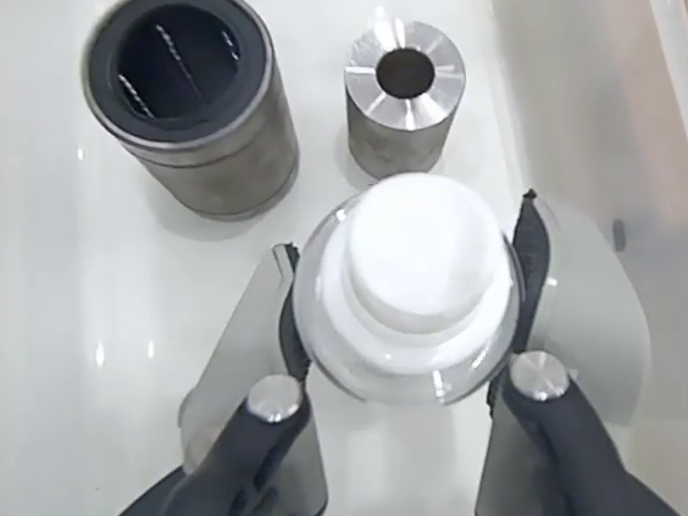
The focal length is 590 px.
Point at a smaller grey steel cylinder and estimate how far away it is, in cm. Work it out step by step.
Position in the image: (405, 82)
Edges: (345, 98), (460, 98)
Span in pixels = 460 − 345 = 115 px
Real span ≈ 3.5 cm
Depth = focal length × real span / span in pixels = 590 × 3.5 / 115 = 18.0 cm
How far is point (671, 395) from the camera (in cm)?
15.3
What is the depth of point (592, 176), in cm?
18.7
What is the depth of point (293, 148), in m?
0.210
